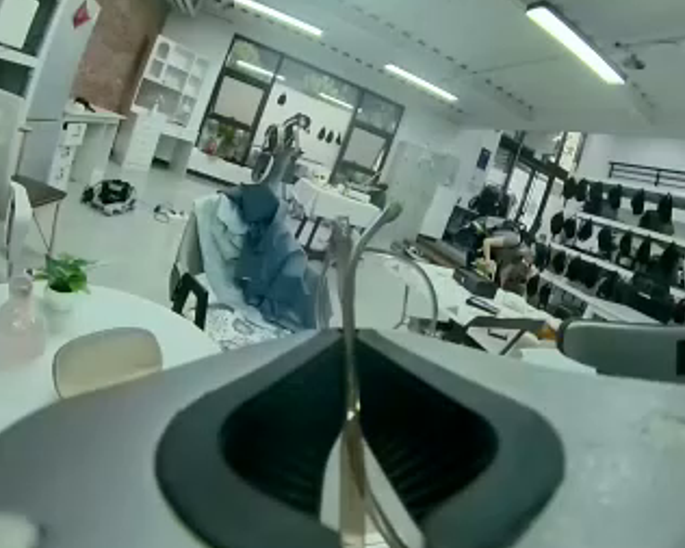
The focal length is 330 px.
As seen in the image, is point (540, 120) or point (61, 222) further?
point (540, 120)

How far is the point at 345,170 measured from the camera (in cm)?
431.8

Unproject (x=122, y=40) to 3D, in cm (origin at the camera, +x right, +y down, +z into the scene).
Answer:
(-262.0, -250.2, 268.1)

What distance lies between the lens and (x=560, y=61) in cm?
237.5

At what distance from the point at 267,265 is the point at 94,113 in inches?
92.26

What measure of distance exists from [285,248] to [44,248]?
152.5 centimetres

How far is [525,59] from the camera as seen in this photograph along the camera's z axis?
2.63 m

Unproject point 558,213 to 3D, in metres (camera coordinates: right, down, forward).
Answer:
(2.293, -0.521, 3.106)

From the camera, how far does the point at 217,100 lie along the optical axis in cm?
386.3

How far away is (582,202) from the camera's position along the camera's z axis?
9.535 ft

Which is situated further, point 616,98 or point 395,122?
point 395,122

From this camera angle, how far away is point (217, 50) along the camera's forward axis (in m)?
3.62

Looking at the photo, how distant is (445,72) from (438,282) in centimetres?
319.9

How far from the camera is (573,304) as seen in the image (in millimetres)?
3023

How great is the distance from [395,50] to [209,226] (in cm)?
367.0

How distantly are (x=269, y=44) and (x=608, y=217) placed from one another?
4570 mm

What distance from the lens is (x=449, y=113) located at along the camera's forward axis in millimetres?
4211

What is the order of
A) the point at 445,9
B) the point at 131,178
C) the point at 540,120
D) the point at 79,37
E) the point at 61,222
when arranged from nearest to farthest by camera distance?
1. the point at 79,37
2. the point at 61,222
3. the point at 445,9
4. the point at 131,178
5. the point at 540,120

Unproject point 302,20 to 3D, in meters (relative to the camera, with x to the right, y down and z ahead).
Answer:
(-0.486, -2.889, 3.001)

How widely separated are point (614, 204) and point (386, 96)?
312.2 cm

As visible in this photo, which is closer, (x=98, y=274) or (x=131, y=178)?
(x=98, y=274)

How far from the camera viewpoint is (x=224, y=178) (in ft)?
14.00

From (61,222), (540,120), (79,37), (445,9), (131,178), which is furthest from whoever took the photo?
(540,120)
